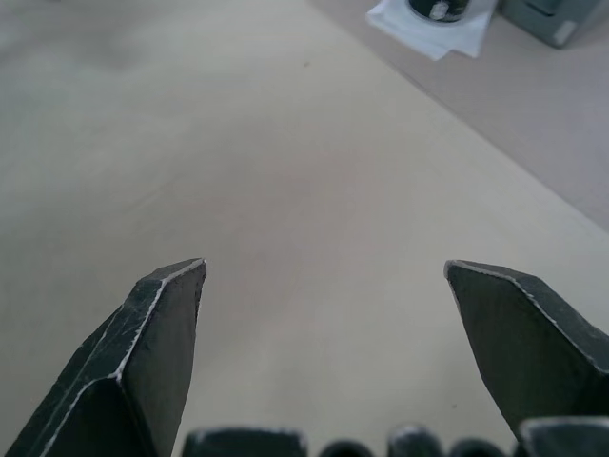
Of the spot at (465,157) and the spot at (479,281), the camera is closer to the spot at (479,281).
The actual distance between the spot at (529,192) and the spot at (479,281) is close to 17.4 cm.
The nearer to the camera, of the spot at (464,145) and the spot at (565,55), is the spot at (464,145).
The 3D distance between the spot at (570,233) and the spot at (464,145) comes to 8.1 cm.
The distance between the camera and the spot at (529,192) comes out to 22.9 cm.
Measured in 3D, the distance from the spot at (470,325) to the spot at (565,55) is 33.1 cm.
